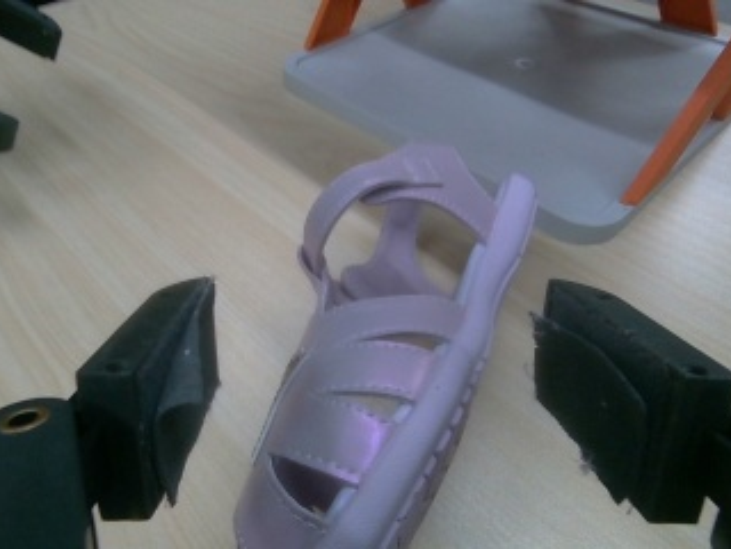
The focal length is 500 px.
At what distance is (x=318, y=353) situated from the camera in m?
0.122

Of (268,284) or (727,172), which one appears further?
(727,172)

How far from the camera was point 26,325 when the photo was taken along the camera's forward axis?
203 millimetres

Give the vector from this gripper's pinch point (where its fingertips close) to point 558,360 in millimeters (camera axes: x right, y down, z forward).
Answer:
(34, 9, -21)

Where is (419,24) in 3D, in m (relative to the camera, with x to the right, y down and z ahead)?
(0.041, -0.191, 0.382)

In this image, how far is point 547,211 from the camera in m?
0.245

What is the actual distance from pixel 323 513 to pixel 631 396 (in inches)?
2.27

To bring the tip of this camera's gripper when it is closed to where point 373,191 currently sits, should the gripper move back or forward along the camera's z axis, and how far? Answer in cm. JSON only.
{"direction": "forward", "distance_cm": 5.0}

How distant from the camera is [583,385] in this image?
8.5 cm

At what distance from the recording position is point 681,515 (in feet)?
0.239

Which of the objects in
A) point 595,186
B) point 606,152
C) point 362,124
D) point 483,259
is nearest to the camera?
point 483,259

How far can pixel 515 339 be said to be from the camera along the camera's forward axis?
0.676 feet

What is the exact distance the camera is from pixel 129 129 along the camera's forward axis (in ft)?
0.988

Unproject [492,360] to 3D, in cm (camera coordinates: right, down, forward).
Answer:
(5.0, 3.4, 19.9)

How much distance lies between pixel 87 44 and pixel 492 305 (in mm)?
392

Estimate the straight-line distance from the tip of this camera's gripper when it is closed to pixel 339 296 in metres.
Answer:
0.052

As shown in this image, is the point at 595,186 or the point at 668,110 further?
the point at 668,110

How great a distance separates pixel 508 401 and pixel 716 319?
0.100 m

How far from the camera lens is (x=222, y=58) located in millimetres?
362

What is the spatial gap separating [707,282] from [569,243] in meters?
0.058

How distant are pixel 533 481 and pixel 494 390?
3.4cm

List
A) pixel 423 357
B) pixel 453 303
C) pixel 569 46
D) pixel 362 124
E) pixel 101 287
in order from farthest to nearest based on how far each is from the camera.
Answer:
pixel 569 46 → pixel 362 124 → pixel 101 287 → pixel 453 303 → pixel 423 357

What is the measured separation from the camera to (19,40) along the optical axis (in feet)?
0.870

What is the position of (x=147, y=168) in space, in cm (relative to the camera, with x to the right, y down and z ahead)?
(-12.5, -6.1, 27.5)

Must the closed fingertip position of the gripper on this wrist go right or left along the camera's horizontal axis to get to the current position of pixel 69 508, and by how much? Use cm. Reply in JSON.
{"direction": "left", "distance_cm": 3.0}

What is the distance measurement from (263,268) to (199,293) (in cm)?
14.0

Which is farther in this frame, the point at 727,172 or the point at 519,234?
the point at 727,172
